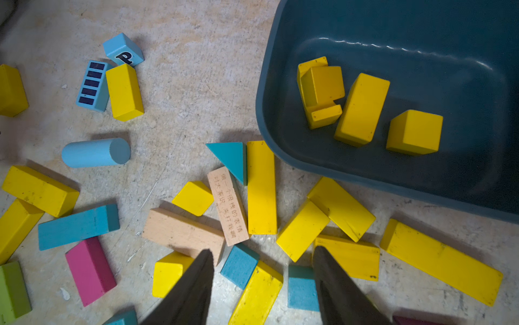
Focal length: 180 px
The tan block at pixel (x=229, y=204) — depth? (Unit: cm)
About 19.1 centimetres.
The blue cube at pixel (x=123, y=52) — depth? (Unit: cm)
About 21.8 centimetres.
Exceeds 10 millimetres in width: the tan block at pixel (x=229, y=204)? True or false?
True.
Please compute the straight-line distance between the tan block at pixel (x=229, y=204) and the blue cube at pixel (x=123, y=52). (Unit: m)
About 0.213 metres.
